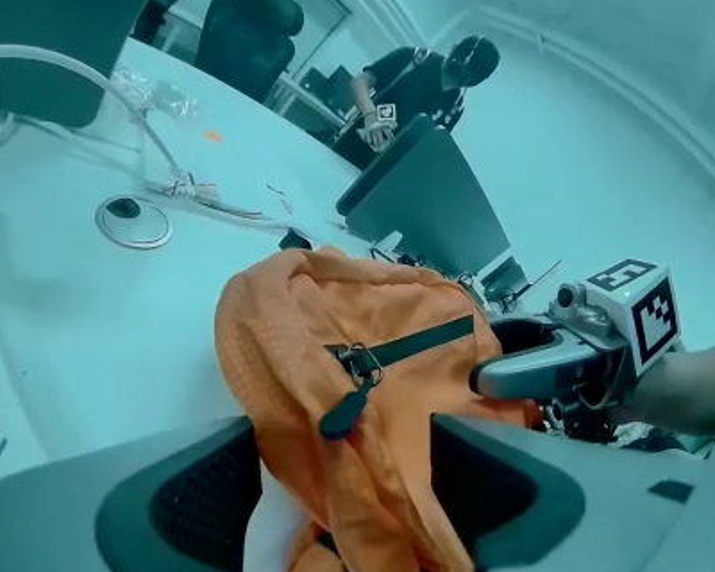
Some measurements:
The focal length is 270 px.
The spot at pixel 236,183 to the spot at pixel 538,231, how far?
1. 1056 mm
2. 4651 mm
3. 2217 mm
3
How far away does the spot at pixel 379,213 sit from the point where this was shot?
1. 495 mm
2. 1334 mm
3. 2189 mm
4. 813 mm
1
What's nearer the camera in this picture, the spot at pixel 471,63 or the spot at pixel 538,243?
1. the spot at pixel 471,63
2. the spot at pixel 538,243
1
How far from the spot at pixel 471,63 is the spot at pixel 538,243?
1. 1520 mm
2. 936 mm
1
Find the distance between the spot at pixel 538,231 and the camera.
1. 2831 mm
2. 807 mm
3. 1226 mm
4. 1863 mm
4
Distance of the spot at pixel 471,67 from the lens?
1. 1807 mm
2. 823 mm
2
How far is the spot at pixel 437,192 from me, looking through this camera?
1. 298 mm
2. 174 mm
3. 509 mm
3
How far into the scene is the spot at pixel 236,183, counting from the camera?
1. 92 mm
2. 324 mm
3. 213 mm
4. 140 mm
2
